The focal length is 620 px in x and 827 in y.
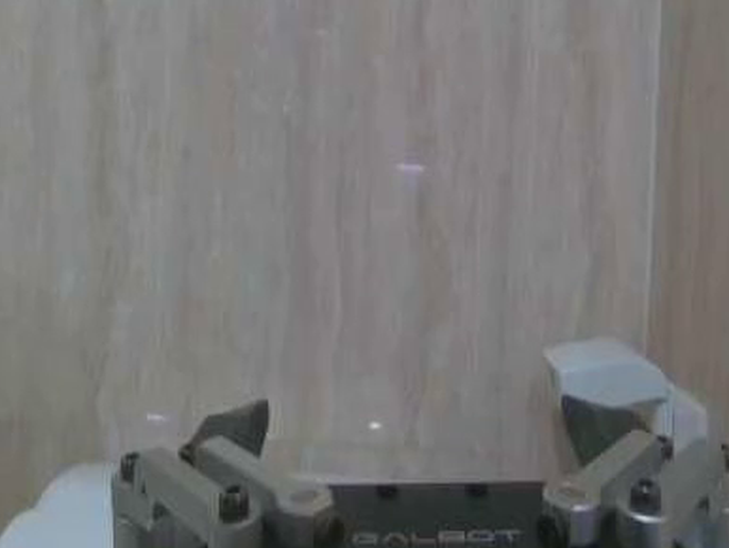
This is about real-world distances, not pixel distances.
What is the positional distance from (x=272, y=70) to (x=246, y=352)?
0.201 metres

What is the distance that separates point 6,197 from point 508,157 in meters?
0.467

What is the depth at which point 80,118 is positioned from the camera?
57.2 centimetres

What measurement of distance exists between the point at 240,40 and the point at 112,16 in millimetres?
119

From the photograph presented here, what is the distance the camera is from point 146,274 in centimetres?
57.5

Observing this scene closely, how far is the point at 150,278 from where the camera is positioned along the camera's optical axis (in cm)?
57.5

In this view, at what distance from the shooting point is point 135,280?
57.4cm

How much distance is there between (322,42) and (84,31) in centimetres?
22.0

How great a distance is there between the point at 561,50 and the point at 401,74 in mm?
159

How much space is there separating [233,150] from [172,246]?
0.286 ft

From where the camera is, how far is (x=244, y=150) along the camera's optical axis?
1.908ft

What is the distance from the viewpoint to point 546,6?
583mm

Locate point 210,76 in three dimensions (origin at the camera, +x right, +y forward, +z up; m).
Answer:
(-0.146, 0.580, 0.141)

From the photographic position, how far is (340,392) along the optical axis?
57.9cm

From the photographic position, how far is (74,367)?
0.575 meters

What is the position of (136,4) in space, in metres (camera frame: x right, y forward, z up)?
(-0.213, 0.572, 0.189)

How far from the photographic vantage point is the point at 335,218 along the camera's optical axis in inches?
22.85

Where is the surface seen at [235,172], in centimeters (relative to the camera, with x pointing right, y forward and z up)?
(-12.2, 58.3, 7.3)
